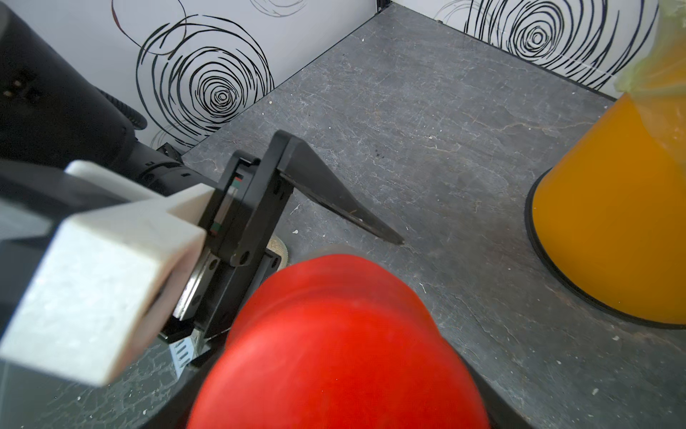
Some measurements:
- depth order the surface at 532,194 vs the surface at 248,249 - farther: surface at 532,194
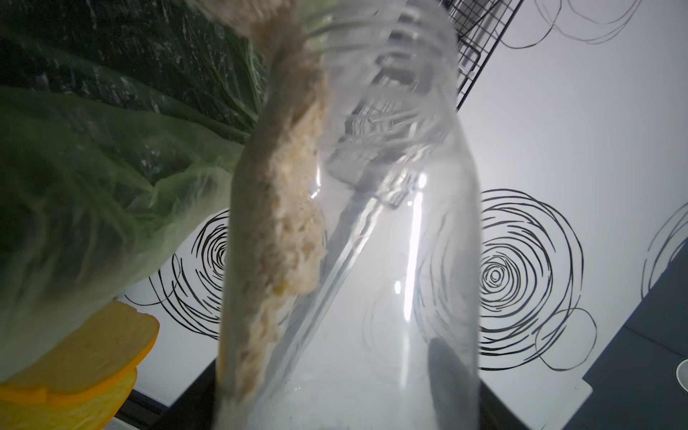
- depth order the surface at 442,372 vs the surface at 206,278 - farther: surface at 206,278
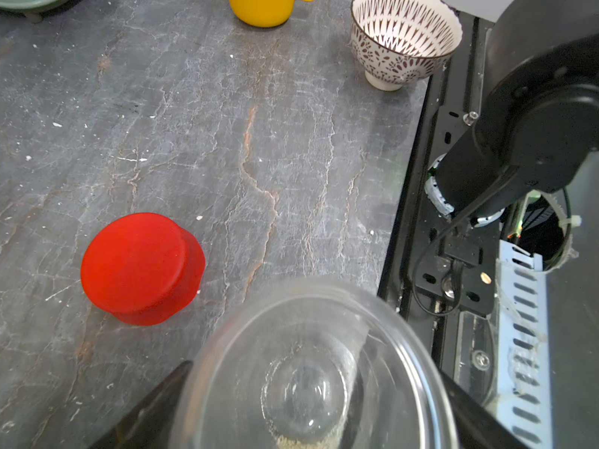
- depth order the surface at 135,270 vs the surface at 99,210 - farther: surface at 99,210
